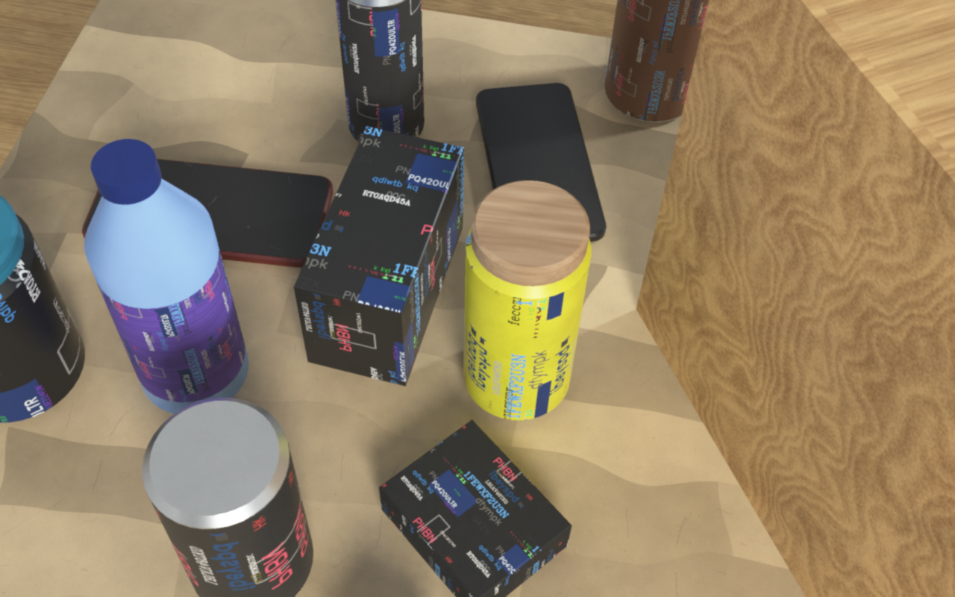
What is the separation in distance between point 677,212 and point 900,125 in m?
0.206

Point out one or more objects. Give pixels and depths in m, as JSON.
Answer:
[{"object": "jar", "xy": [524, 297], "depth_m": 0.561}, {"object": "box", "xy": [382, 256], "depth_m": 0.636}]

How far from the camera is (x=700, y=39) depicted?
1.746ft

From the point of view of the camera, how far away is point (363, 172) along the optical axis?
2.202 feet

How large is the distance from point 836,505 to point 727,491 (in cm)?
10.4

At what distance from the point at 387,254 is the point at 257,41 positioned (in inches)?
11.50

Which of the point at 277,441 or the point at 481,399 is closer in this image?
the point at 277,441

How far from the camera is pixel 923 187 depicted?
0.411m

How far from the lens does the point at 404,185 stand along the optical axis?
2.184ft

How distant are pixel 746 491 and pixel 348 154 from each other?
0.348 metres

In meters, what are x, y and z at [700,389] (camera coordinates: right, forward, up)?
(0.129, 0.658, -0.052)

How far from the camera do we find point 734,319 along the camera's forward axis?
588 millimetres

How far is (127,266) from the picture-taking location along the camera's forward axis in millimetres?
555

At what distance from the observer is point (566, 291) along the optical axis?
1.855ft

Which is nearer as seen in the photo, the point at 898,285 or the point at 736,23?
the point at 898,285

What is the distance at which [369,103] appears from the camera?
746 mm

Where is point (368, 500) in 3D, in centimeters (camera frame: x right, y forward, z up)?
(-6.1, 63.6, -11.3)

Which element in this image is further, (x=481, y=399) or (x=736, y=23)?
(x=481, y=399)
